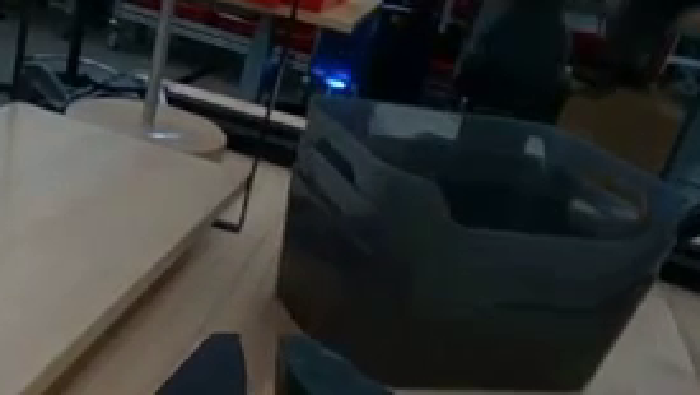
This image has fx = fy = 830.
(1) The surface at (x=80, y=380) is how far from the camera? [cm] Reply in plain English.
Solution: Seen from the camera, the surface at (x=80, y=380) lies at a depth of 40.3 cm.
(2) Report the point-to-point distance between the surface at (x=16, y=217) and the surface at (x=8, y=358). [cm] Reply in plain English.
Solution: A straight line from the surface at (x=16, y=217) to the surface at (x=8, y=358) would be 14.6 cm long.
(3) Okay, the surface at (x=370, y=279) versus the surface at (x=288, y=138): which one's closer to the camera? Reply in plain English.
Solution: Of the surface at (x=370, y=279) and the surface at (x=288, y=138), the shallower in depth is the surface at (x=370, y=279).
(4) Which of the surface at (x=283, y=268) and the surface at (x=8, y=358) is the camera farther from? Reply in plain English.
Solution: Measured from the camera, the farther of the surface at (x=283, y=268) and the surface at (x=8, y=358) is the surface at (x=283, y=268).
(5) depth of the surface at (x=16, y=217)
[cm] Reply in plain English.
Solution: The photo places the surface at (x=16, y=217) at a depth of 45.4 cm.
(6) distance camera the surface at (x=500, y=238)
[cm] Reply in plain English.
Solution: Looking through the camera, the surface at (x=500, y=238) is about 44.1 cm away.
